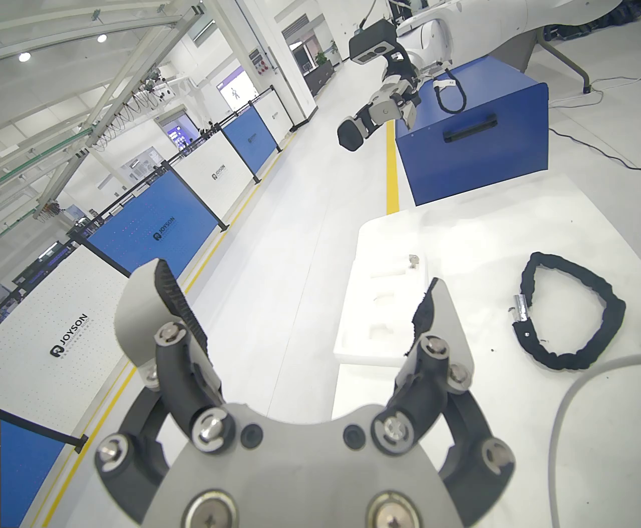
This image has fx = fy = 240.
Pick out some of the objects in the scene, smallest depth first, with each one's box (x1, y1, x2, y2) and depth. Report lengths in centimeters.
- small metal part: [481, 438, 515, 475]; 6.1 cm
- small metal part: [97, 434, 129, 472]; 6.1 cm
- small metal part: [447, 362, 472, 394]; 7.5 cm
- small metal part: [421, 336, 449, 359]; 8.1 cm
- small metal part: [512, 294, 529, 322]; 42.0 cm
- blue metal box: [396, 57, 548, 205]; 66.1 cm
- blue partition panel: [89, 172, 217, 277]; 292.3 cm
- white partition panel: [174, 132, 253, 218]; 372.5 cm
- blue partition panel: [223, 106, 276, 175]; 453.2 cm
- white partition panel: [254, 90, 293, 143]; 536.3 cm

